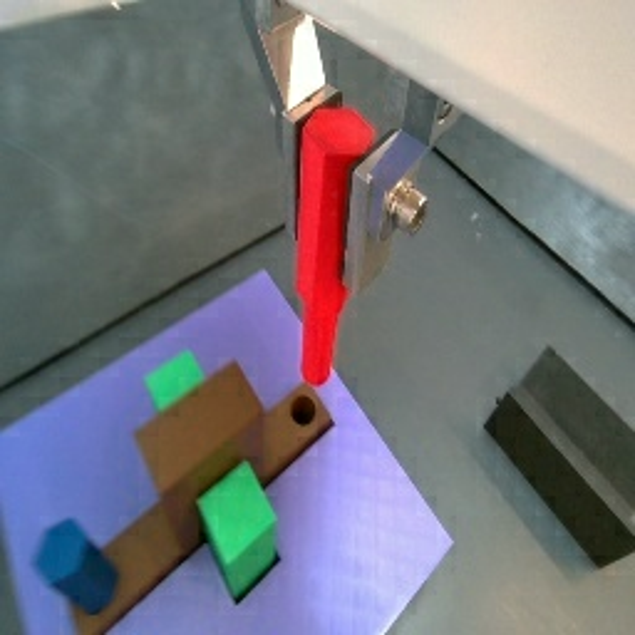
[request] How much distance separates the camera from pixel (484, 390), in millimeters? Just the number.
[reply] 391
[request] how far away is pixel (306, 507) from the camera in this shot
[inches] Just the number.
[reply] 10.4
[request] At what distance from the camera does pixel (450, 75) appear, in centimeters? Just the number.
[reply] 6.6
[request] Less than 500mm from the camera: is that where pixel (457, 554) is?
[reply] Yep
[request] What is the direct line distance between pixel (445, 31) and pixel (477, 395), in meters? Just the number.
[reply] 0.367
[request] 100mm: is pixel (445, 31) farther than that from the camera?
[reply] Nope
